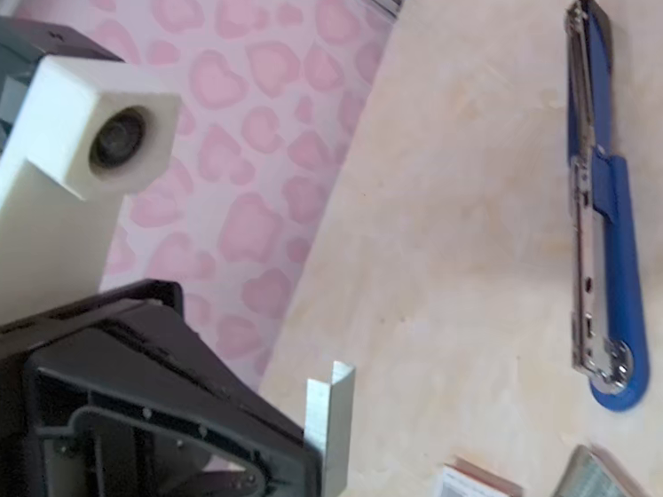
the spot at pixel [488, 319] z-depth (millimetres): 429
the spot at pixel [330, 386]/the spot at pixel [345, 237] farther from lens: spot at pixel [345, 237]
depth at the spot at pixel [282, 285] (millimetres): 872
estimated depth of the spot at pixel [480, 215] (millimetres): 483
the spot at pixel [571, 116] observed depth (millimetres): 380
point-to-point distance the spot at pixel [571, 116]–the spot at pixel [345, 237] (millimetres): 358
